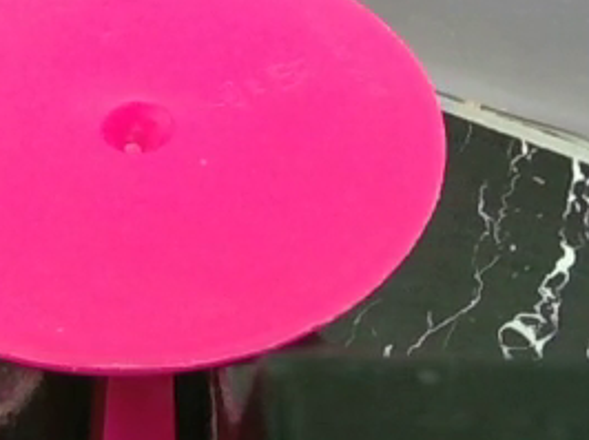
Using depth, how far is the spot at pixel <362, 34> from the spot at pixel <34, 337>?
6.0 cm.

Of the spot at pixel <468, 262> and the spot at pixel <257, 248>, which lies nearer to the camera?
The spot at pixel <257, 248>.

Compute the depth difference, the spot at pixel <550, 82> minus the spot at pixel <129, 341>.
50.3 cm.

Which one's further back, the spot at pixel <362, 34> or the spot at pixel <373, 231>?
The spot at pixel <362, 34>.

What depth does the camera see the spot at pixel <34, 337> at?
8.0 cm.

